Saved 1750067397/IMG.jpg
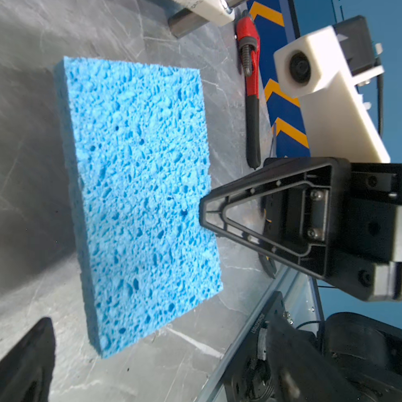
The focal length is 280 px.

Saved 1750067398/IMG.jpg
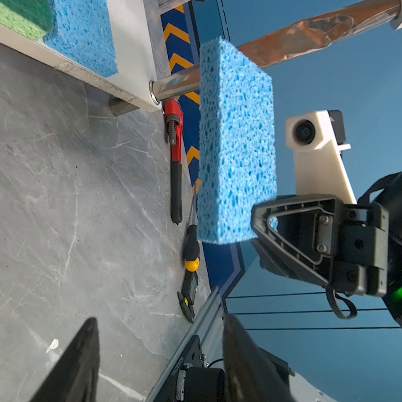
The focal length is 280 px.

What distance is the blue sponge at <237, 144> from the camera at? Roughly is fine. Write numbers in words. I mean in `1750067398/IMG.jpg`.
twenty centimetres
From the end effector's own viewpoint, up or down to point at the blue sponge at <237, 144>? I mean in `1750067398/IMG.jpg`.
up
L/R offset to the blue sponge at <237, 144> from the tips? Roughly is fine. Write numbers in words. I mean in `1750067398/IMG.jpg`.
five centimetres to the right
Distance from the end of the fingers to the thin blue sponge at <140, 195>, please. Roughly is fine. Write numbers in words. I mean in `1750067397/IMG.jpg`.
six centimetres
